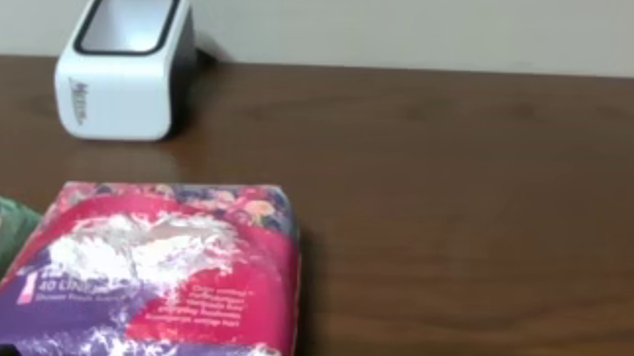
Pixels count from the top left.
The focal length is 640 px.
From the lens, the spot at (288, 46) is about 61 cm away.
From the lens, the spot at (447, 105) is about 54 cm away.
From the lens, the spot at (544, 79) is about 58 cm away.
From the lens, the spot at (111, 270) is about 28 cm away.
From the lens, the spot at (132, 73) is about 47 cm away.
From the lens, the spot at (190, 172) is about 46 cm away.
